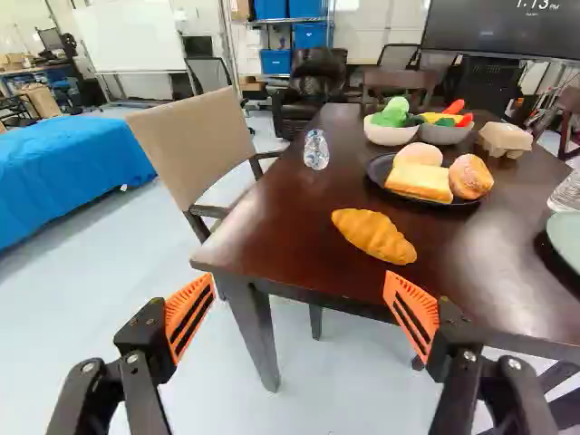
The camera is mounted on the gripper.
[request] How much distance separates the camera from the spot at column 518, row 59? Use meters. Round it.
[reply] About 2.23m.
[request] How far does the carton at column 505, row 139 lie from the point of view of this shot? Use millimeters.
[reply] Approximately 565mm.
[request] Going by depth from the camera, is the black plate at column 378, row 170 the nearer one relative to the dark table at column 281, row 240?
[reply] No.
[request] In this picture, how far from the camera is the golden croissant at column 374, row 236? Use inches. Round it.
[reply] Around 12in.
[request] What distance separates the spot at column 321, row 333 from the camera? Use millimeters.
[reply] It's roughly 941mm from the lens.
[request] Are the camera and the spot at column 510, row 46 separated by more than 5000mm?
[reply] No.
